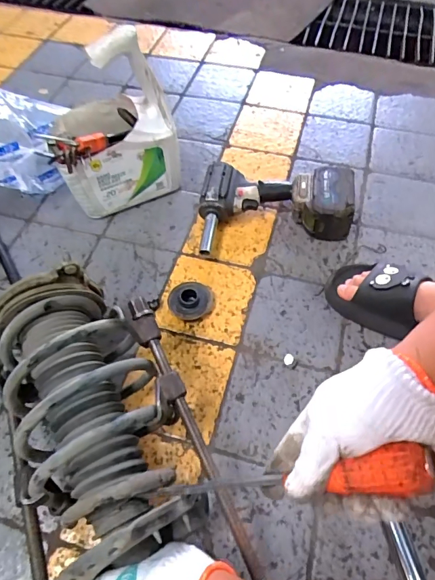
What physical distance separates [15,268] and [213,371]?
415 millimetres

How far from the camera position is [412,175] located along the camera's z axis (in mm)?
836

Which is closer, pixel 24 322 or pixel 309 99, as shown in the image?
pixel 24 322

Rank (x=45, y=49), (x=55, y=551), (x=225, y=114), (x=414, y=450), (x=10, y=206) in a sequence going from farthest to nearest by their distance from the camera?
(x=45, y=49)
(x=225, y=114)
(x=10, y=206)
(x=55, y=551)
(x=414, y=450)

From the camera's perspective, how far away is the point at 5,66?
1242mm

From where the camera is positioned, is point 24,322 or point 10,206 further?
point 10,206

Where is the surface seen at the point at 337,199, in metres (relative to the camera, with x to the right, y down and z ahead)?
(0.209, -0.157, 0.708)

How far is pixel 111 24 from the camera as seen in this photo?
136.7 centimetres

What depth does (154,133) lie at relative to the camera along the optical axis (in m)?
0.74

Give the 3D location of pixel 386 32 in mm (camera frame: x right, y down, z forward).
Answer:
(518, -790, 1235)

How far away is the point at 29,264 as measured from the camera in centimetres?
77.7

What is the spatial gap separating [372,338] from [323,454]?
1.320 ft

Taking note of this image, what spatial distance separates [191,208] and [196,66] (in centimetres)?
53.9

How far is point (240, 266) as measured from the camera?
74.0 cm

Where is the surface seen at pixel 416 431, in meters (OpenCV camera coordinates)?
(0.134, 0.095, 0.276)

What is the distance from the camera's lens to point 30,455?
0.51m

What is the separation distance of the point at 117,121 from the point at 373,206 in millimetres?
527

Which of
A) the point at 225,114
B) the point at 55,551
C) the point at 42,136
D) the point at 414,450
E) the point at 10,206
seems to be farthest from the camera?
the point at 225,114

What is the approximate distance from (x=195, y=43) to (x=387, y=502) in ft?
4.19

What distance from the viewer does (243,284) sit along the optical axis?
719 millimetres

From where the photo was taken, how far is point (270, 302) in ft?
2.29

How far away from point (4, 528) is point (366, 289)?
59.1 centimetres

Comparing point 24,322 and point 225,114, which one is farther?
point 225,114
